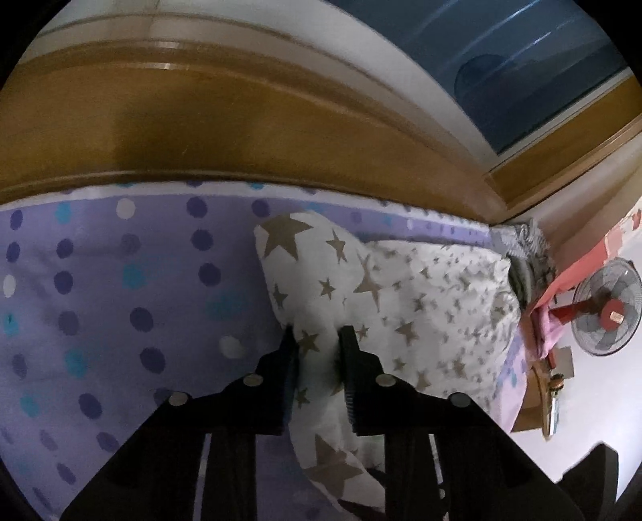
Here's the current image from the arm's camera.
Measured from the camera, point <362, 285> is 152 millimetres away.
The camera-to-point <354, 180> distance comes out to 217 millimetres.
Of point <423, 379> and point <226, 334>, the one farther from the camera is point <423, 379>.
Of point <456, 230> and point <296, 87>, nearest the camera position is point <296, 87>.
